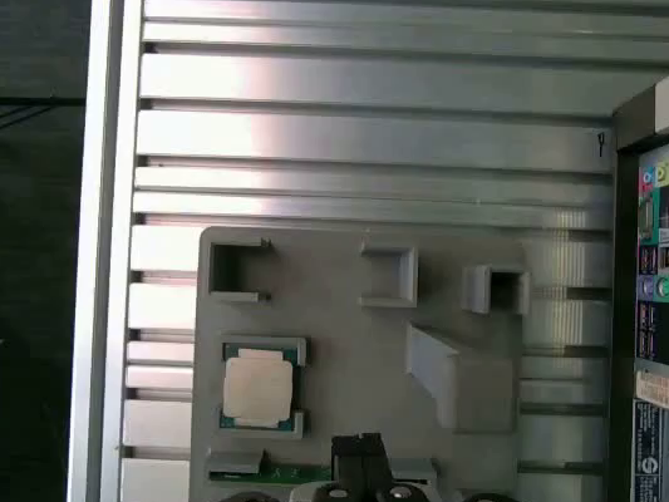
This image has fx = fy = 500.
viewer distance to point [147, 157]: 347 millimeters
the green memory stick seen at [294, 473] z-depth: 314 millimeters
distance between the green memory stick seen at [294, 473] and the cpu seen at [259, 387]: 60 millimeters
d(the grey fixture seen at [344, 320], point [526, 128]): 182 millimeters
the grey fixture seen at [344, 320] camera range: 332 millimeters
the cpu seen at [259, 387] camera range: 314 millimeters
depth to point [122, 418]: 336 millimeters
